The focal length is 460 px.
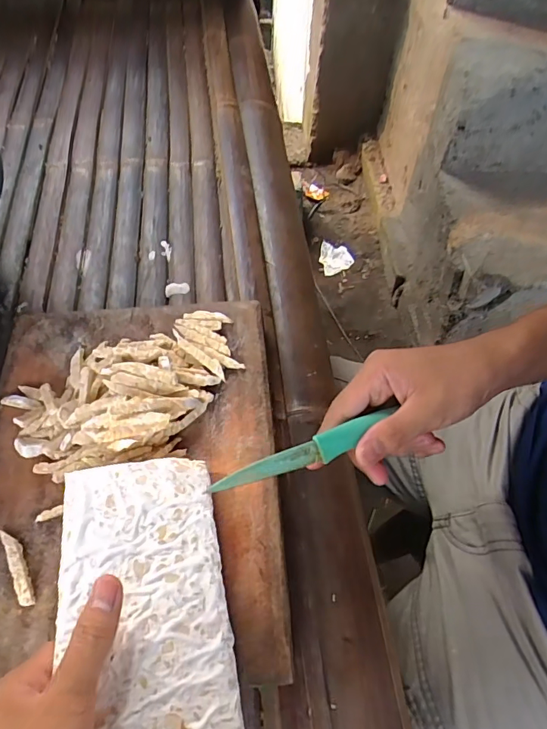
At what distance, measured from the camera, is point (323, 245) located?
1393 mm

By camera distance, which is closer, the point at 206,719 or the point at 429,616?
the point at 206,719

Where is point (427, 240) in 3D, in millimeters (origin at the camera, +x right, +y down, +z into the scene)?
(365, -293, 1093)

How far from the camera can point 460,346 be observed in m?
0.320

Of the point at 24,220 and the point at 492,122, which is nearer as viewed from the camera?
the point at 24,220

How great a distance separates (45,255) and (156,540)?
35.5 centimetres

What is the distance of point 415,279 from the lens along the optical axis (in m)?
1.143

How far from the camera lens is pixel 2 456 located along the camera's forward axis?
34.7 centimetres

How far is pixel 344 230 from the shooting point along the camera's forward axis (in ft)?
4.609

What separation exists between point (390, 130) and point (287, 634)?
1394 mm

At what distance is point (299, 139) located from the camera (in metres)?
1.609

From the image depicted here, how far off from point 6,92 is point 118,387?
0.567m

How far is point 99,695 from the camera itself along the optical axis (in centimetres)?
22.8

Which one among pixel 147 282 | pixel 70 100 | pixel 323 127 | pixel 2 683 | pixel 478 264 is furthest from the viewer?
pixel 323 127

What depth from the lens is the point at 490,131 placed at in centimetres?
94.7

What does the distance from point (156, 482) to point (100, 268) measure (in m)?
0.278

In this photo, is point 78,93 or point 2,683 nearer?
point 2,683

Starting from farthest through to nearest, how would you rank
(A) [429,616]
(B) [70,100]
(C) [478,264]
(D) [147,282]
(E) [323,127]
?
(E) [323,127] → (C) [478,264] → (B) [70,100] → (D) [147,282] → (A) [429,616]

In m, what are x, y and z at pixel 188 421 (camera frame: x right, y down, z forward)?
(-0.066, 0.045, 0.360)

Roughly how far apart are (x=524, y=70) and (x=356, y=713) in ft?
3.455

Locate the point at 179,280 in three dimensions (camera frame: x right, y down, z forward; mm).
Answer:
(-99, -88, 485)

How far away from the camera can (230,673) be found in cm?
24.5

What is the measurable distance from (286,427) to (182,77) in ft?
1.945
